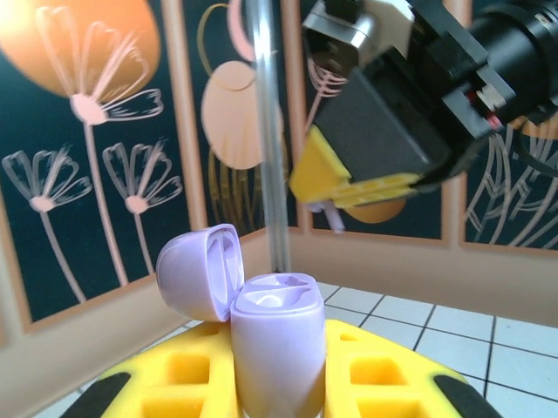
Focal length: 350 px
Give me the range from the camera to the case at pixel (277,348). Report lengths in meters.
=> 0.064 metres.
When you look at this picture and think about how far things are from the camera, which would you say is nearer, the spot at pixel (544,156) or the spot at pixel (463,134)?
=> The spot at pixel (463,134).
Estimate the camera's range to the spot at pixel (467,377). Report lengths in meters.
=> 0.470 metres.
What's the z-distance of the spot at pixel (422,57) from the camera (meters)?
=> 0.163 metres.
